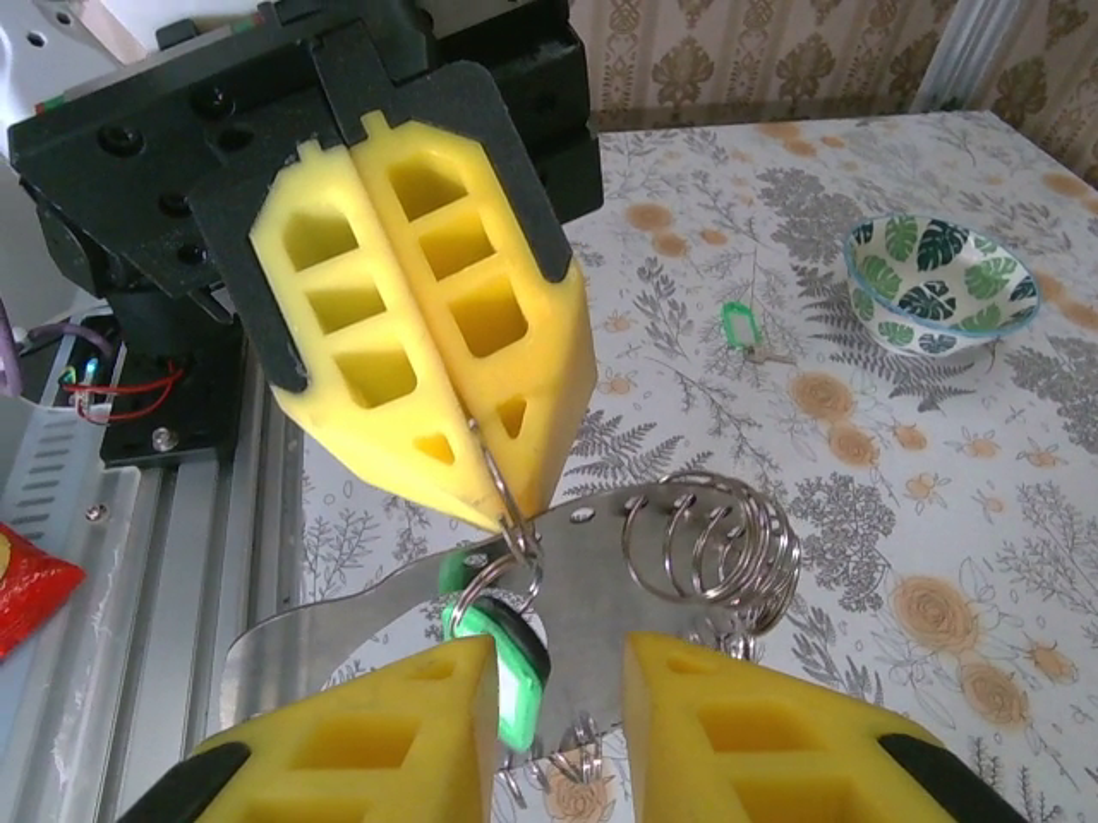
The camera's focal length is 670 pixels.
Query: Would the red snack packet @ (40,582) sit on the left once the photo is rotated through 180 degrees?
Result: no
Query: Would pulling the patterned bowl @ (935,290) to the left bring it closer to the centre of the photo?
Result: yes
